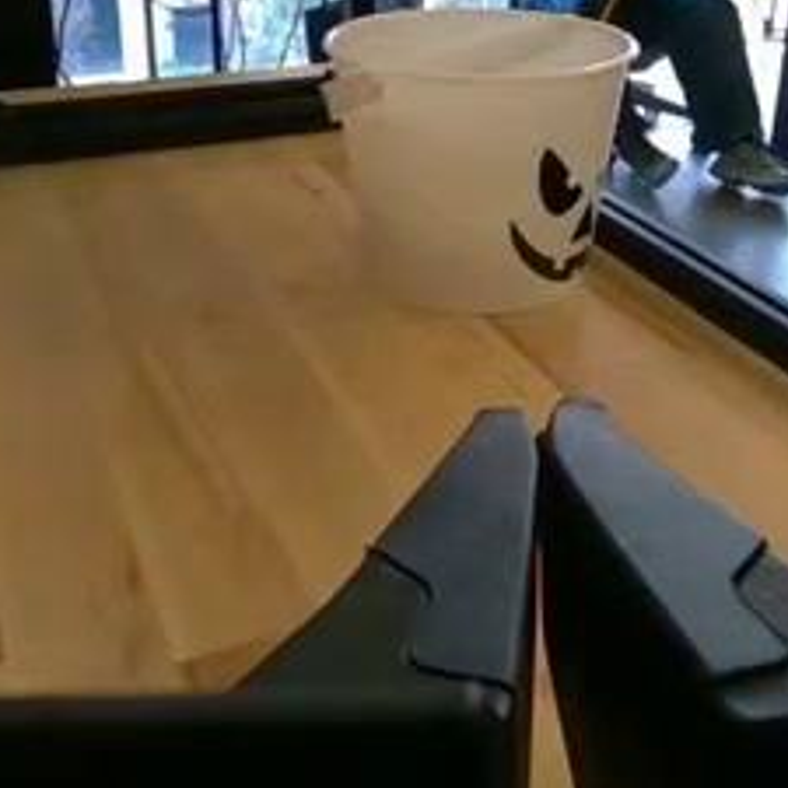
Question: distance from camera to the white bucket?
[A] 48 cm [B] 27 cm
Answer: [A] 48 cm

Question: For my lab report, what is the width of the white bucket?
[A] 25 cm [B] 3 cm [C] 6 cm [D] 12 cm
Answer: [D] 12 cm

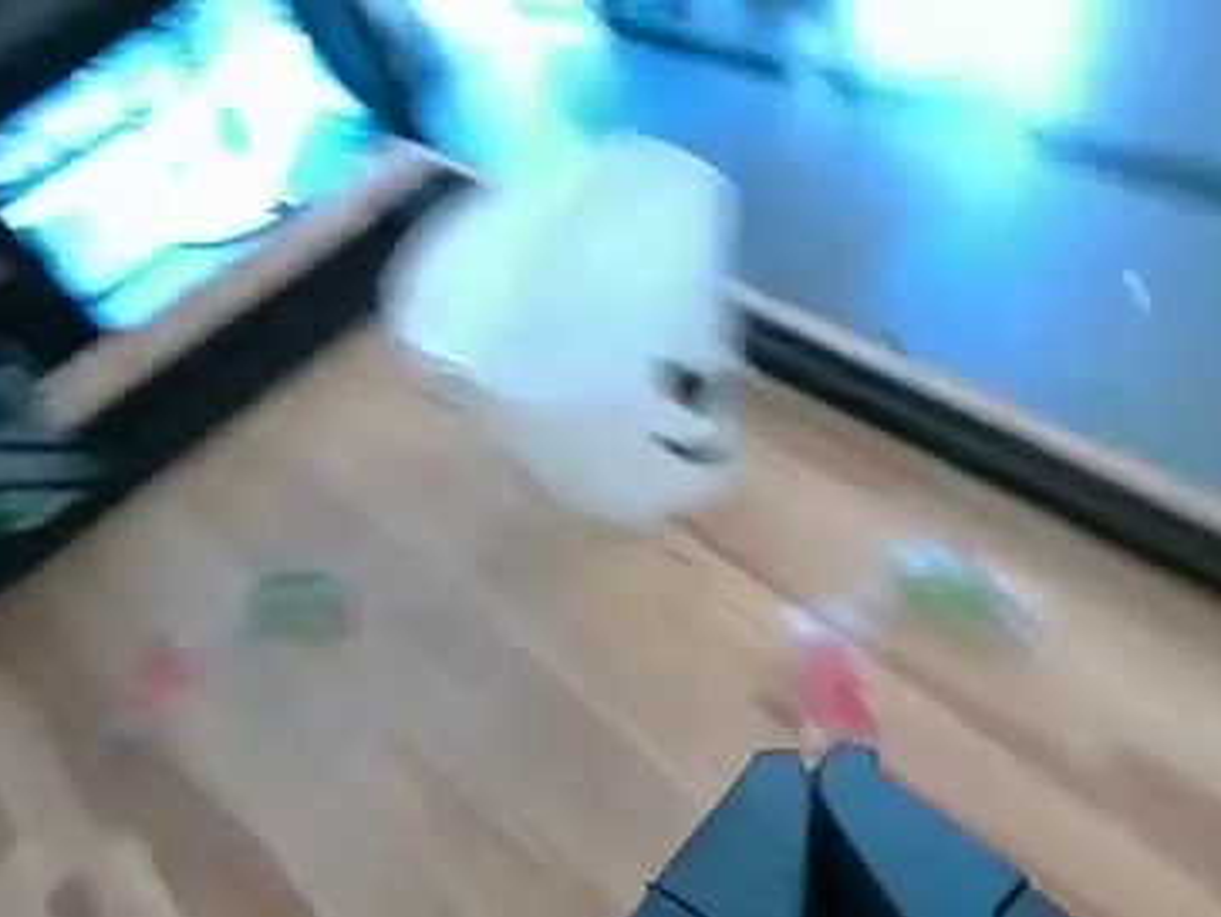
Question: distance from camera to the white bucket?
[A] 27 cm [B] 16 cm [C] 44 cm [D] 72 cm
Answer: [C] 44 cm

